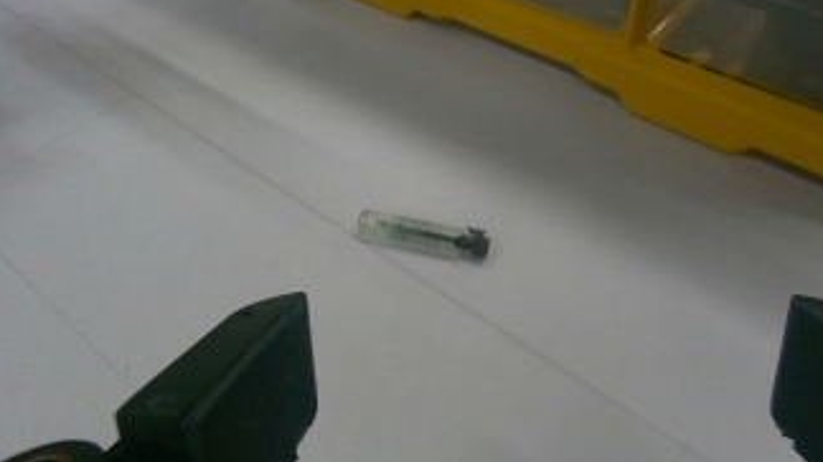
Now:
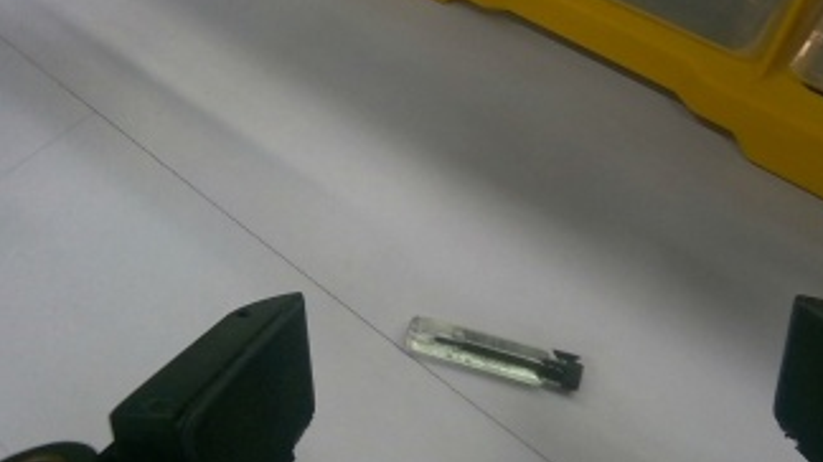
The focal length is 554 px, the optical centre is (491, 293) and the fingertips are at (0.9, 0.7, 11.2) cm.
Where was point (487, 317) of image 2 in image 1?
[423, 212]
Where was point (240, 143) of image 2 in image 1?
[244, 112]
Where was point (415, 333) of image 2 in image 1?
[364, 223]
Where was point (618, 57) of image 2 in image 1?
[531, 45]
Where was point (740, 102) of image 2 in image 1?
[615, 65]
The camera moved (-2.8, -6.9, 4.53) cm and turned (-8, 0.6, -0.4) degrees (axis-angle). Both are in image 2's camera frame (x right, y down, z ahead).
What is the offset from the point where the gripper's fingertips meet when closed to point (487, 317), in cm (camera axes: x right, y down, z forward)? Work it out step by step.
In image 1: (423, 212)
Lens distortion: small
Without the rotation = (423, 212) rotated by (8, -0.6, 0.4) degrees = (416, 130)
Disparity in y = 130 - 317 = -187 px
Pixels from centre = 130 - 293 = -163 px
Depth = (focal length * move down - pixels from centre * move ahead) / disparity = (554 * (-6.9) - (-163) * 4.53) / (-187) = (-3822.6 - (-738.39)) / (-187) = -3084.21 / (-187) = 16.5 cm
Right of the camera = (x - centre x) * depth / focal length = (487 - 491) * 16.5 / 554 = -0.1 cm
Down from the camera = (y - centre y) * depth / focal length = (317 - 293) * 16.5 / 554 = 0.7 cm
From the fingertips = (right, down, depth) - fingertips = (-0.1, 0.7, 16.5) - (0.9, 0.7, 11.2) = (-1.0, 0.0, 5.3) cm
Between the fingers? no
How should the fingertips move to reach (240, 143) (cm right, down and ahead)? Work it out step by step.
In image 1: (244, 112)
Lens distortion: small
Without the rotation = (244, 112) rotated by (8, -0.6, 0.4) degrees = (224, 19)
Disparity in y = 19 - 143 = -124 px
Pixels from centre = 19 - 293 = -274 px
Depth = (focal length * move down - pixels from centre * move ahead) / disparity = (554 * (-6.9) - (-274) * 4.53) / (-124) = (-3822.6 - (-1241.22)) / (-124) = -2581.38 / (-124) = 20.8 cm
Right of the camera = (x - centre x) * depth / focal length = (240 - 491) * 20.8 / 554 = -9.4 cm
Down from the camera = (y - centre y) * depth / focal length = (143 - 293) * 20.8 / 554 = -5.6 cm
From the fingertips = (right, down, depth) - fingertips = (-9.4, -5.6, 20.8) - (0.9, 0.7, 11.2) = (-10.3, -6.3, 9.6) cm
Between the fingers? no
